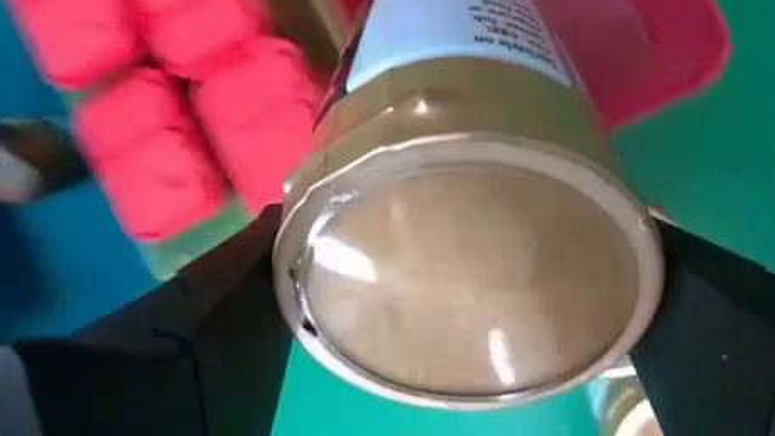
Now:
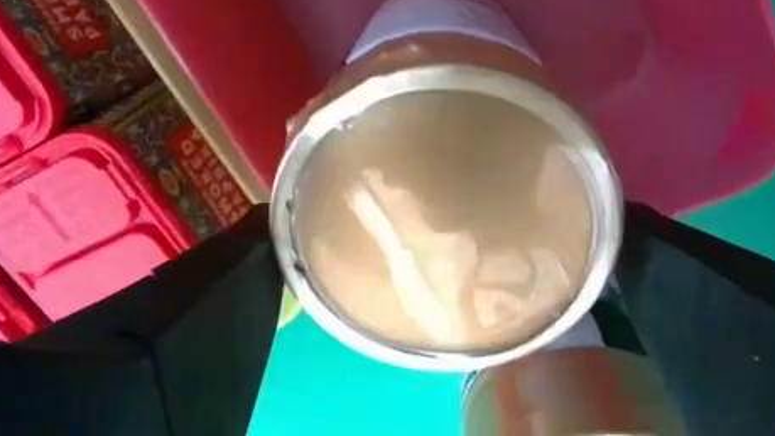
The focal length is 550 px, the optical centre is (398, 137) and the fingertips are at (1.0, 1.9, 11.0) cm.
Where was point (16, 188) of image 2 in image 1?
[227, 74]
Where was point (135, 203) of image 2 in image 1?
[297, 87]
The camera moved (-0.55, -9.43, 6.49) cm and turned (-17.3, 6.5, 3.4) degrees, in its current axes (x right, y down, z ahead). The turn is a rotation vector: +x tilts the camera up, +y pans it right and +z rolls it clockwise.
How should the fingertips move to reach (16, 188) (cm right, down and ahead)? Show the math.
Same point in image 1: (227, 74)
Lens distortion: small
Corrected for the turn = (227, 74) rotated by (17.3, -6.5, -3.4) degrees = (128, -99)
Shift in y = -99 - 188 = -287 px
Pixels from centre = -99 - 137 = -236 px
Depth = (focal length * move down - pixels from centre * move ahead) / shift = (550 * (-9.43) - (-236) * 6.49) / (-287) = (-5186.5 - (-1531.64)) / (-287) = -3654.86 / (-287) = 12.7 cm
Right of the camera = (x - centre x) * depth / focal length = (16 - 398) * 12.7 / 550 = -8.8 cm
Down from the camera = (y - centre y) * depth / focal length = (188 - 137) * 12.7 / 550 = 1.2 cm
From the fingertips = (right, down, depth) - fingertips = (-8.8, 1.2, 12.7) - (1.0, 1.9, 11.0) = (-9.8, -0.7, 1.7) cm
Between the fingers? no
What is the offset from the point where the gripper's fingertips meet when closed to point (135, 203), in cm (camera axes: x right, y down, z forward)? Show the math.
Same point in image 1: (297, 87)
Lens distortion: small
Corrected for the turn = (297, 87) rotated by (17.3, -6.5, -3.4) degrees = (211, -86)
Shift in y = -86 - 203 = -289 px
Pixels from centre = -86 - 137 = -223 px
Depth = (focal length * move down - pixels from centre * move ahead) / shift = (550 * (-9.43) - (-223) * 6.49) / (-289) = (-5186.5 - (-1447.27)) / (-289) = -3739.23 / (-289) = 12.9 cm
Right of the camera = (x - centre x) * depth / focal length = (135 - 398) * 12.9 / 550 = -6.2 cm
Down from the camera = (y - centre y) * depth / focal length = (203 - 137) * 12.9 / 550 = 1.5 cm
From the fingertips = (right, down, depth) - fingertips = (-6.2, 1.5, 12.9) - (1.0, 1.9, 11.0) = (-7.2, -0.4, 1.9) cm
Between the fingers? no
